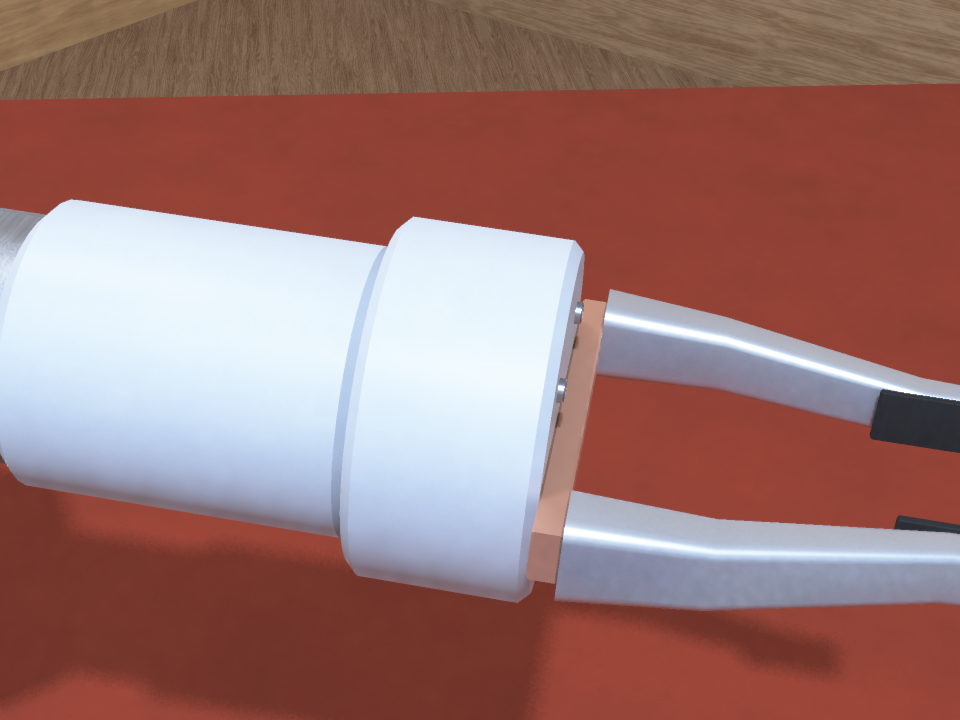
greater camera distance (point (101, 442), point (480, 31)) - Point (480, 31)
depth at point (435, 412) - 300 mm
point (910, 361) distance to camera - 737 mm
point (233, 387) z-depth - 311 mm
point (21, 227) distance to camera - 334 mm
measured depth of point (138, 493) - 329 mm
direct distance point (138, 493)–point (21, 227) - 62 mm
